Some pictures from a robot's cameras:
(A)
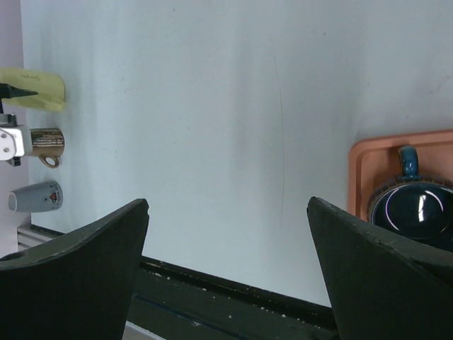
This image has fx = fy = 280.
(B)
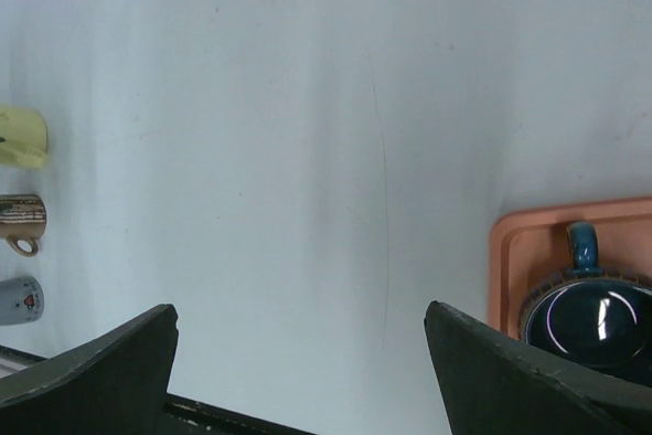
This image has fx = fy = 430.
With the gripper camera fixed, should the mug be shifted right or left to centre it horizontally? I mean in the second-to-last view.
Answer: left
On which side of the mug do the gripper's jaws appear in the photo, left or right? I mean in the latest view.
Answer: left
